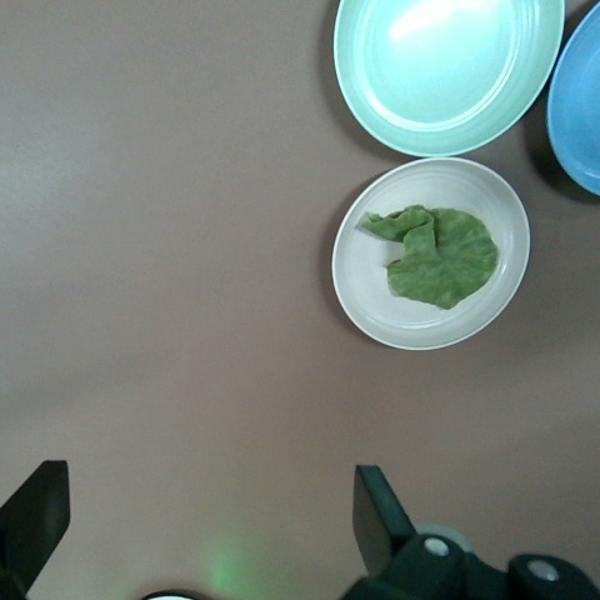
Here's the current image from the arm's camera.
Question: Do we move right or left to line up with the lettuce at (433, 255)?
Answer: right

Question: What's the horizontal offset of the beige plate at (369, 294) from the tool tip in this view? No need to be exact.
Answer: right 6 in

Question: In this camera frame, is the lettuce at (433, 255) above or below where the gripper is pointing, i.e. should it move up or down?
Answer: up

